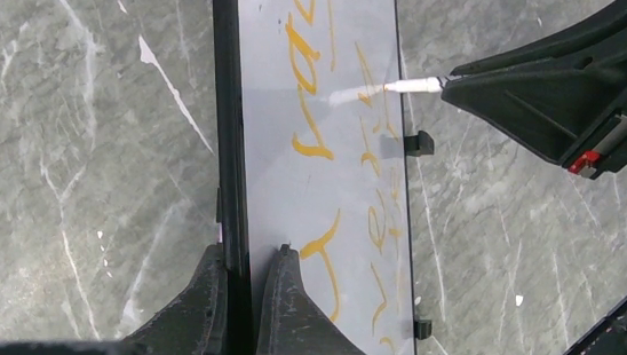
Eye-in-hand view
A string stretched from pixel [9, 46] to pixel [523, 255] would measure 45.7 cm.
The distance from the camera to pixel [523, 255] is 46.8 cm.
Seen from the camera, pixel [159, 85] lies further off than pixel [545, 97] by about 7.6 cm.
Judging by eye, pixel [88, 62] is 34.7 cm from the camera.
